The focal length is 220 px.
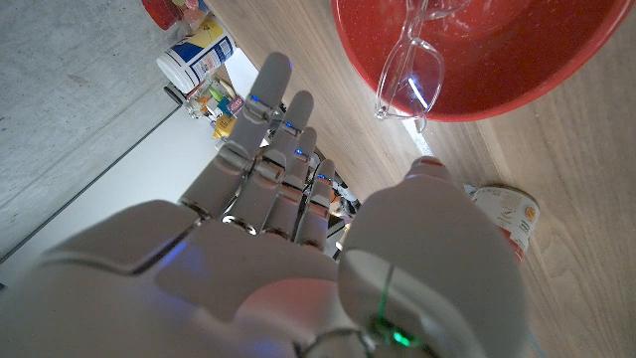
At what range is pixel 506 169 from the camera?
24.7cm

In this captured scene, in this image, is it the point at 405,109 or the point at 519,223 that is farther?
the point at 519,223

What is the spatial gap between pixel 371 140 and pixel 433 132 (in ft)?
0.351

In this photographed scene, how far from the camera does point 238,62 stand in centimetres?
77.8

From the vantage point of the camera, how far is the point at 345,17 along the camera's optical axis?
194 mm

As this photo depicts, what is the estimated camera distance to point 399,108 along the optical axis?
207 millimetres

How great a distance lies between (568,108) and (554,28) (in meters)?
0.073

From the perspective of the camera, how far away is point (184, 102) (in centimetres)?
86.7

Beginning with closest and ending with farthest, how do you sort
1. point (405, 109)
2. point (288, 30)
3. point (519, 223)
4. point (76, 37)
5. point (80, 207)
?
point (405, 109) → point (519, 223) → point (288, 30) → point (76, 37) → point (80, 207)

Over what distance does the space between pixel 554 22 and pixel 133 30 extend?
1.002 m

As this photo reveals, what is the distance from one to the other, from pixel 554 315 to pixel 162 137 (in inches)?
92.87

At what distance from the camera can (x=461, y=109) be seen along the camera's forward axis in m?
0.183

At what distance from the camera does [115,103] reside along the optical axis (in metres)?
1.010

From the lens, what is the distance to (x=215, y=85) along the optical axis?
1006 millimetres

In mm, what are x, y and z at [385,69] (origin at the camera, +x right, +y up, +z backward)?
(64, 96, -199)

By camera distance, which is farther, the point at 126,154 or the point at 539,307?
the point at 126,154

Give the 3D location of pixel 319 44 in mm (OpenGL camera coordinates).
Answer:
(8, 172, -293)

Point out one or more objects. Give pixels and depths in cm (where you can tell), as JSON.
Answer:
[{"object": "glasses", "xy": [415, 69]}, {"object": "bowl", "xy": [517, 60], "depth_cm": 15.8}]
